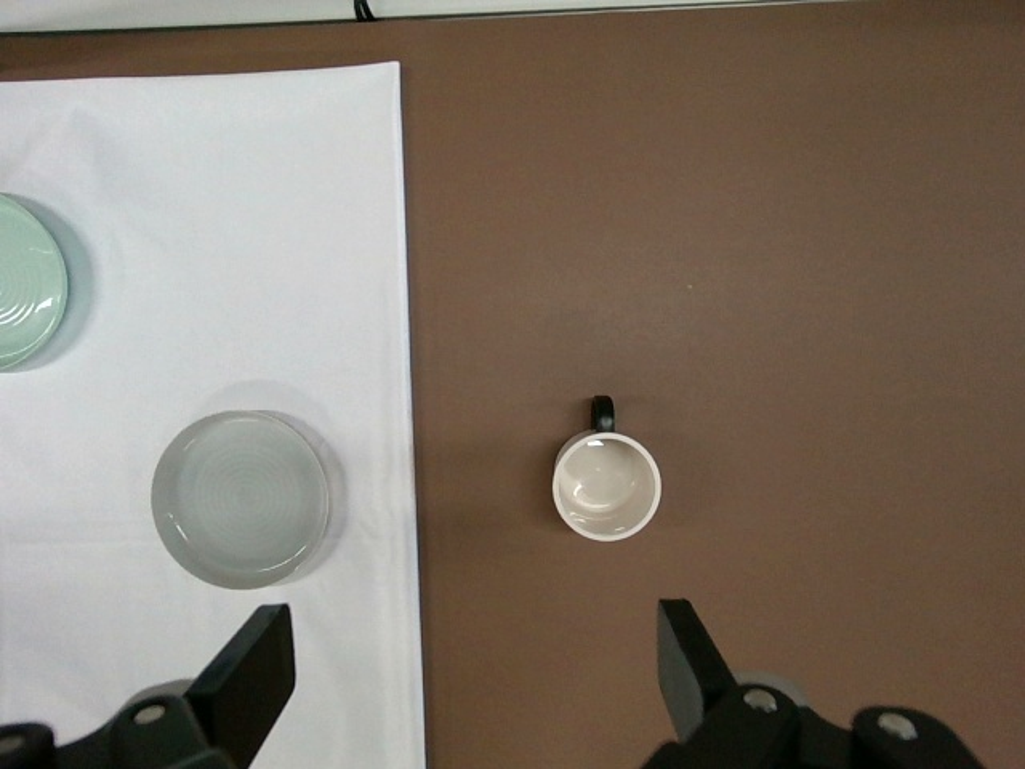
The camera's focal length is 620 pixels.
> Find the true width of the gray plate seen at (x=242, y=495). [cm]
18.7 centimetres
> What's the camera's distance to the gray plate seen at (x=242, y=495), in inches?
25.2 inches
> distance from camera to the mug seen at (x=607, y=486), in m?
0.625 metres
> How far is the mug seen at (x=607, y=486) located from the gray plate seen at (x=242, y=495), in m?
0.376 metres
